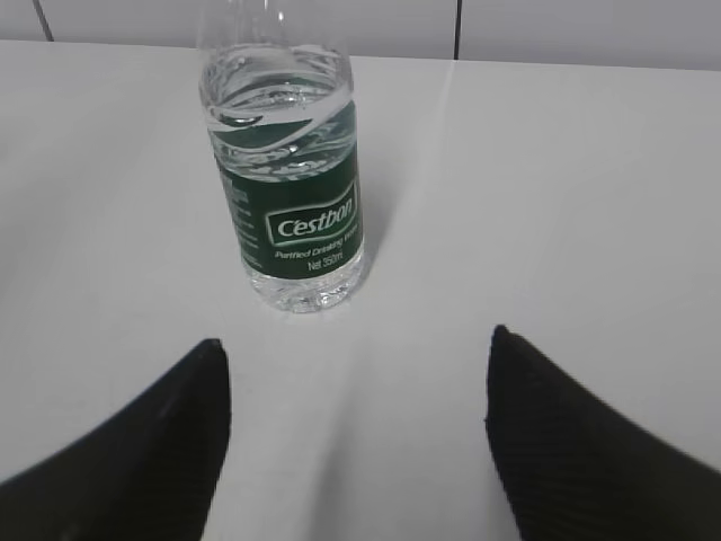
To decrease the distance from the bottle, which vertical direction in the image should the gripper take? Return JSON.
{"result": "up"}
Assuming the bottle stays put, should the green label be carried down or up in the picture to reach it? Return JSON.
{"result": "up"}
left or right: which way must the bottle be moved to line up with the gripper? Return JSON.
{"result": "right"}
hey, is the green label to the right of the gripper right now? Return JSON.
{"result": false}
